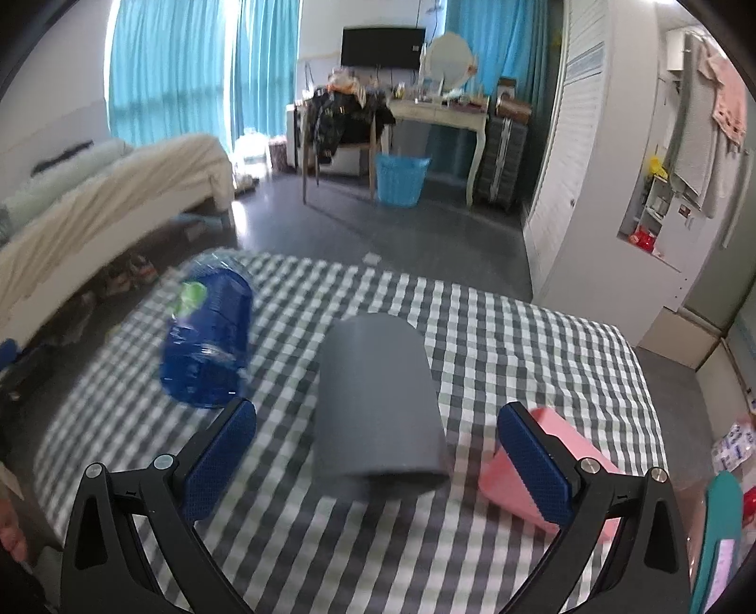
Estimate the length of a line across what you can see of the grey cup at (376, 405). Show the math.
Physical size ≈ 6.2 cm
Edge pixels: (315, 409), (438, 403)
Size in the image = √((438 - 315)² + (409 - 403)²) = 123 px
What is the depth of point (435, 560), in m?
0.122
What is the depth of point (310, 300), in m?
0.278
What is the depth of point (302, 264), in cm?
31.9
